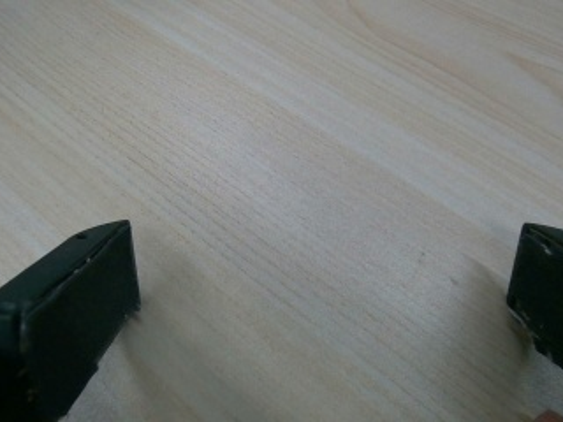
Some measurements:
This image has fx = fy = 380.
Q: Locate a light wood table and estimate the distance from the camera (centimeters).
A: (x=285, y=159), 14.0cm
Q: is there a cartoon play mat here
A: nope
Q: Guess how far the spot at pixel (x=435, y=85) is from the lens.
A: ~15.3cm
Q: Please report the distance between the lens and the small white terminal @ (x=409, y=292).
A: The camera can't see the small white terminal from here.
Q: the depth at the spot at pixel (x=29, y=176)?
A: ~14.1cm
